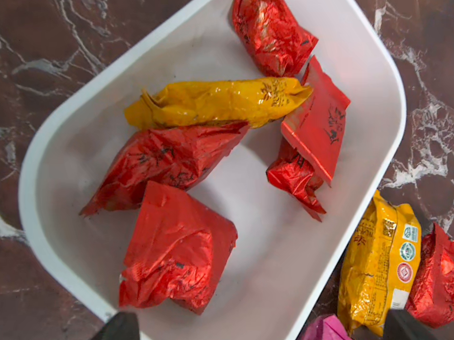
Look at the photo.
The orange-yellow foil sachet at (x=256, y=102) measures 24 mm across.
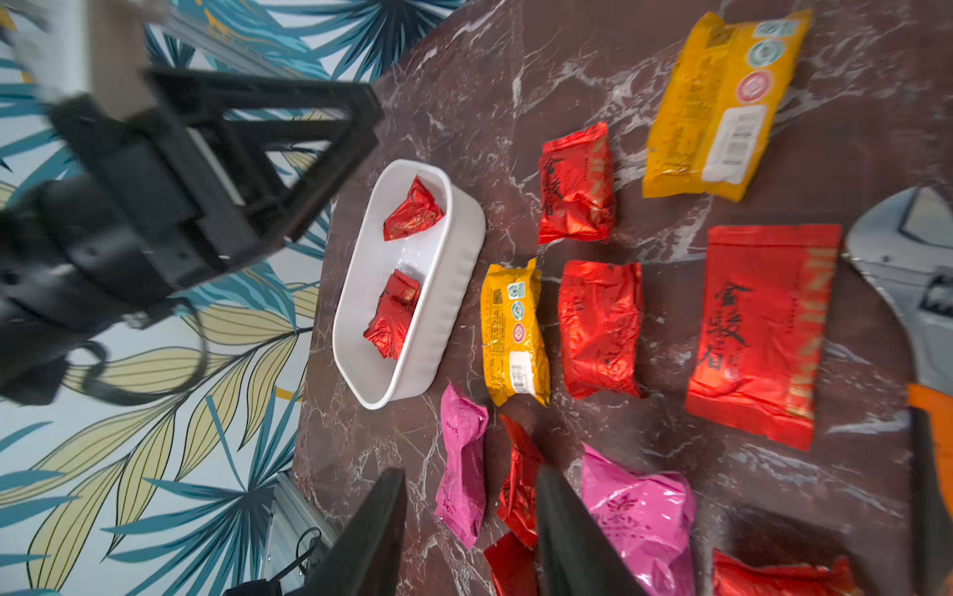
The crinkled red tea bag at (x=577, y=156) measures 52 mm across.
